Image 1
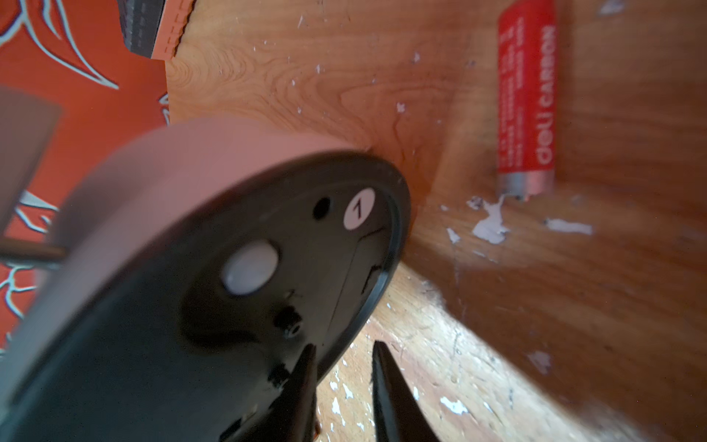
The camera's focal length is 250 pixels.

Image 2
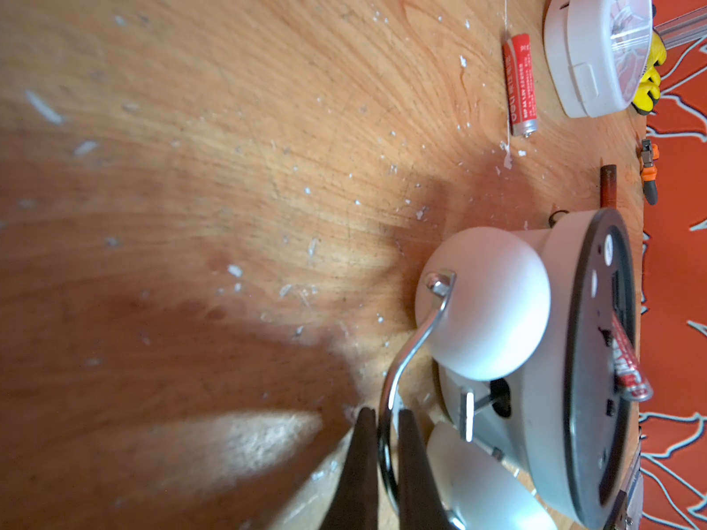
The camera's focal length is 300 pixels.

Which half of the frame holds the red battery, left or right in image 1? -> right
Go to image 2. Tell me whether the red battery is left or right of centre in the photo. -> right
